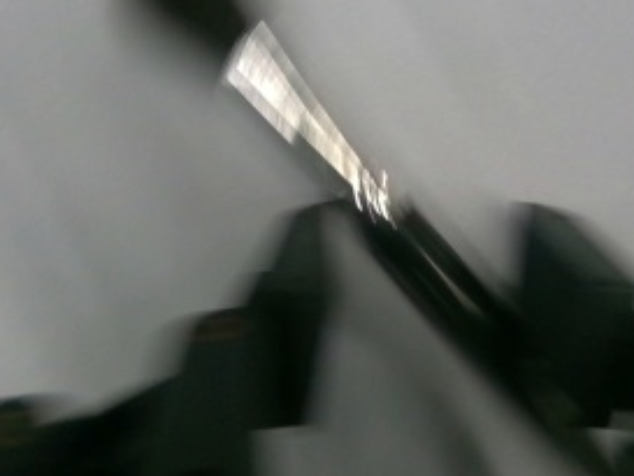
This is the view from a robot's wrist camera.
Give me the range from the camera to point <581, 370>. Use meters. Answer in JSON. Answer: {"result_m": 0.069}
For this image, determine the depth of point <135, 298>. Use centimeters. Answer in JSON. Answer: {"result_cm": 11.4}
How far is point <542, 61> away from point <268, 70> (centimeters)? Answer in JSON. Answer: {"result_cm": 6.0}
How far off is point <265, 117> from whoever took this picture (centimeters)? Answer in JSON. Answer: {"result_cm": 11.2}
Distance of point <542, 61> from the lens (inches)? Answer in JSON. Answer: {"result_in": 4.1}
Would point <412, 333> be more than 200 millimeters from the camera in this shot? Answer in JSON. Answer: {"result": false}
